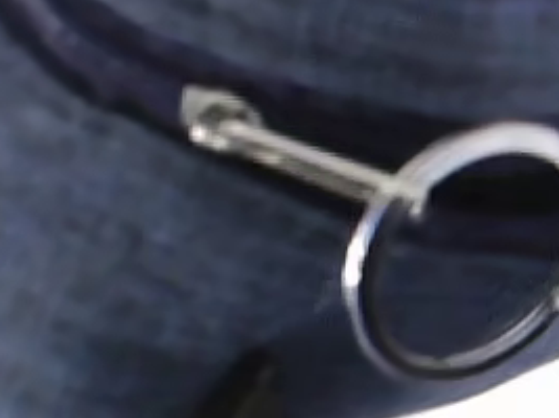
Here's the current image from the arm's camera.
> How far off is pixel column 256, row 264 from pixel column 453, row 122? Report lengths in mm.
28 millimetres
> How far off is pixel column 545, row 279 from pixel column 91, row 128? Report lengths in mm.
57 millimetres
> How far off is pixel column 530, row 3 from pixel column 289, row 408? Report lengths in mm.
59 millimetres
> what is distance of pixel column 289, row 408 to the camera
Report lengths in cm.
13.0 centimetres
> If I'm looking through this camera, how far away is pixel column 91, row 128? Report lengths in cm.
11.3 centimetres
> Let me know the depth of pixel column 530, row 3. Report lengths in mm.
104 millimetres
